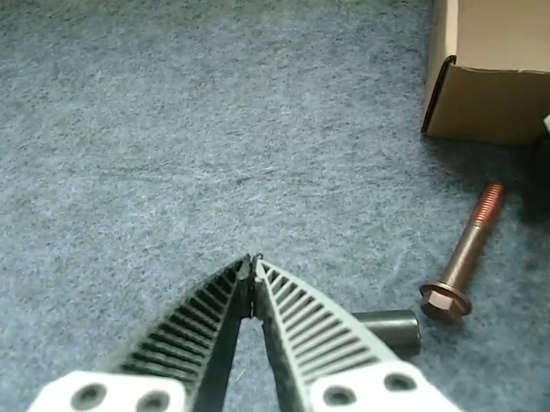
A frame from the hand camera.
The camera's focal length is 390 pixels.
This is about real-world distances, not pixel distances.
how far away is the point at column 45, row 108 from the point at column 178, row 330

9.3 inches

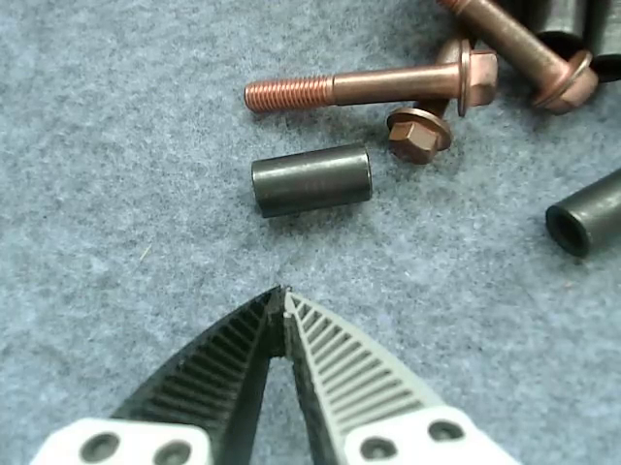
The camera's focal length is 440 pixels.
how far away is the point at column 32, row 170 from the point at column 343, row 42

4.4 inches

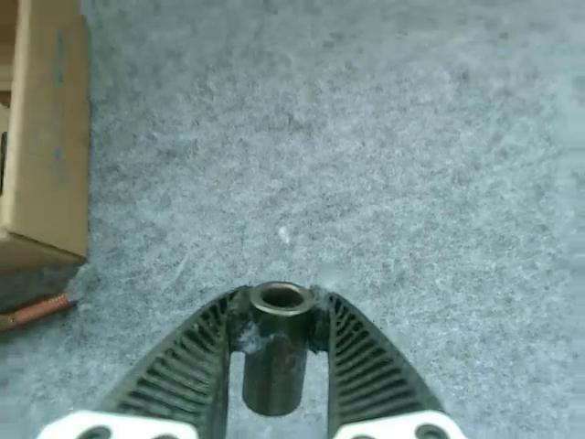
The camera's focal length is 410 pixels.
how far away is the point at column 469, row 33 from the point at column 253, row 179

5.7 inches

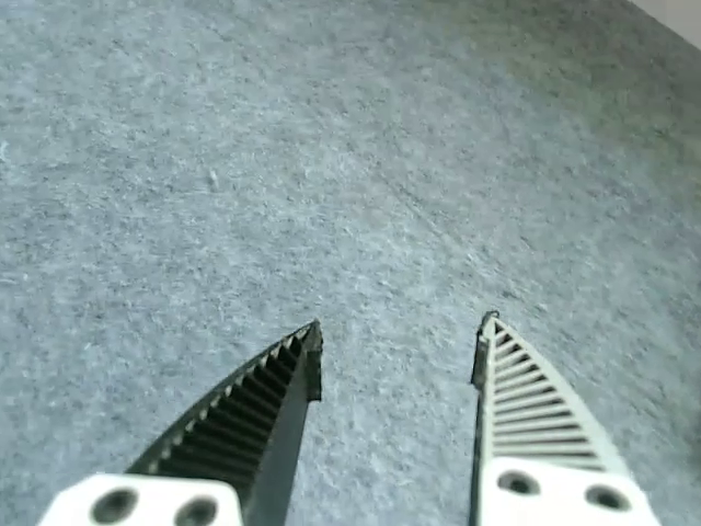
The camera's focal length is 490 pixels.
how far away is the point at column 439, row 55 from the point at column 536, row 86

2.5 inches

